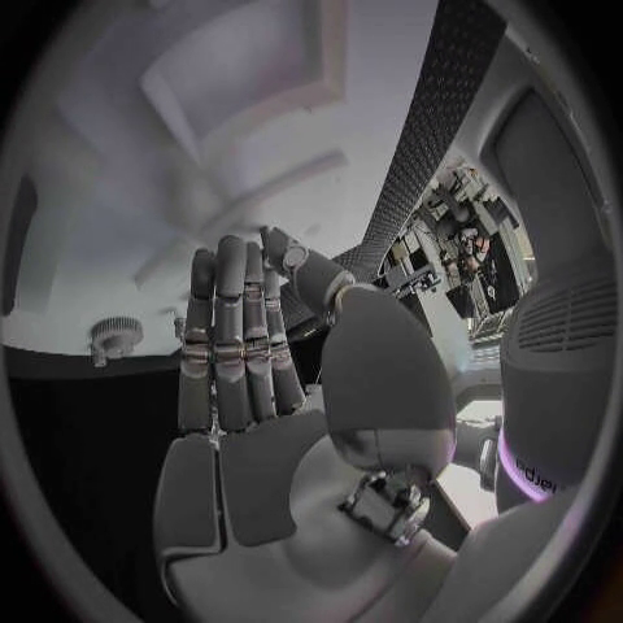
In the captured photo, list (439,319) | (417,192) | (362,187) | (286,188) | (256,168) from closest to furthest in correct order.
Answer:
(256,168) → (286,188) → (362,187) → (417,192) → (439,319)

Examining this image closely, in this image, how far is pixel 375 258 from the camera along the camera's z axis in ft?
1.27

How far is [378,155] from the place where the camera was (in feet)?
0.36

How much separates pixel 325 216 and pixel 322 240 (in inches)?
1.56

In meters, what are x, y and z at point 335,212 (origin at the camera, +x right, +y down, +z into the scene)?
(0.028, -0.075, 0.156)

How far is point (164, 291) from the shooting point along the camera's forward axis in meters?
0.13

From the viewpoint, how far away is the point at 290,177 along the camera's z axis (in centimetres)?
10.0

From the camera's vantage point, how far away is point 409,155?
0.12m

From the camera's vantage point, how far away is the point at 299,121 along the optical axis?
70mm

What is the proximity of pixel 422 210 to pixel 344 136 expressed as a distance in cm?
267.5

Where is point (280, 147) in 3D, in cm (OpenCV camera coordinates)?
(-1.4, -7.1, 7.9)

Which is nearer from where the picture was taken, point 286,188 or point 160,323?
point 286,188

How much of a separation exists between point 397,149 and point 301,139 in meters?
0.09

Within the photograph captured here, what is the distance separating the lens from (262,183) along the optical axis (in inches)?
3.73

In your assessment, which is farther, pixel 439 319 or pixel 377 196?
pixel 439 319

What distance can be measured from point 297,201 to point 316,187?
0.053 feet

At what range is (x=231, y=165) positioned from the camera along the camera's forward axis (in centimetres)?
7.5

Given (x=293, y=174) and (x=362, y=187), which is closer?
(x=293, y=174)

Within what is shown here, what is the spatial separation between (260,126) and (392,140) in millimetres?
102

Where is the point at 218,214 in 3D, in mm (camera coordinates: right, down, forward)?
(-57, -49, 98)

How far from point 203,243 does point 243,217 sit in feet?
0.11

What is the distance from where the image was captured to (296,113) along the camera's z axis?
2.58 inches

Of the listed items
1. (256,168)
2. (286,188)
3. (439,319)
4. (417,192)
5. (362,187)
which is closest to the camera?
(256,168)
